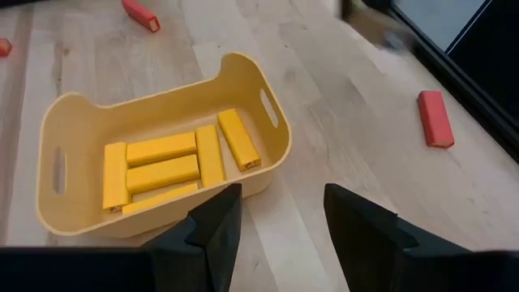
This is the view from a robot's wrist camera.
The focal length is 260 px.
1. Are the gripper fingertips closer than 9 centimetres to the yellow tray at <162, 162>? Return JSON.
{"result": false}
